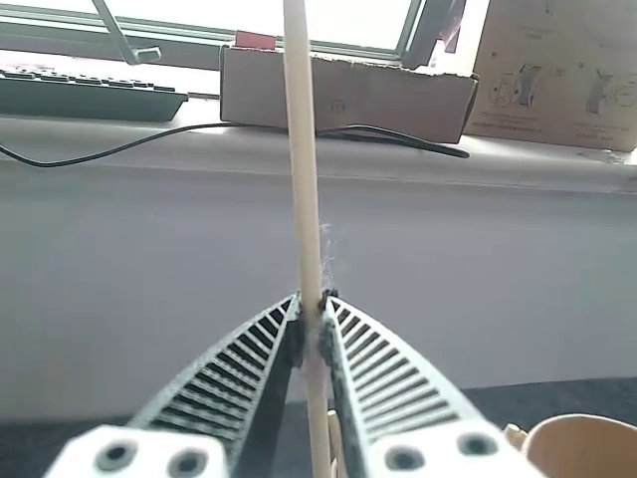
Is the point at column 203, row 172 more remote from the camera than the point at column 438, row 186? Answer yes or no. no
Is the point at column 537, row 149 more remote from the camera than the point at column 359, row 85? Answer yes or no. yes
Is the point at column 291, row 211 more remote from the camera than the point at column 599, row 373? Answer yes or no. no
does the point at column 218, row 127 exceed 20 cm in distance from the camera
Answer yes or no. yes
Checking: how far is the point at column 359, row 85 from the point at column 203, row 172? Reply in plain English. My estimate is 13.6 cm.
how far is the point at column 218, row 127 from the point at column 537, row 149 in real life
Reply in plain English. I'd say 30.6 cm.
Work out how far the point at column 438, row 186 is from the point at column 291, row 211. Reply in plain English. 13.8 cm or so.
